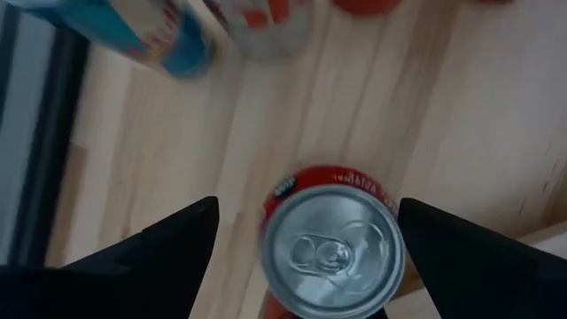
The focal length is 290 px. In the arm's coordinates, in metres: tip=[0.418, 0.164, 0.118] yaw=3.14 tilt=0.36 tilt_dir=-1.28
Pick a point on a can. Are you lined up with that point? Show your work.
Can: pixel (333, 251)
Going straight down, the gripper lands at: (311, 212)
Gap right in the image ≈ 0.008 m
Gap up in the image ≈ -0.013 m
Image right, in the arm's axes = (cos(yaw), sin(yaw)) = (cos(3.14), sin(3.14)) = (-1.000, 0.002)
Image up, in the arm's axes = (-sin(yaw), cos(yaw)) = (-0.002, -1.000)
Move = gap right × image right + gap up × image up = 0.008 × (-1.000, 0.002) + (-0.013) × (-0.002, -1.000) = (-0.008, 0.013) m
Goal = tip + move = (0.418, 0.164) + (-0.008, 0.013) = (0.410, 0.177) m
Length of the move = √((-0.008)² + 0.013²) = 0.015 m
Lined up (within 0.02 m)? 0.015 < 0.02, so yes
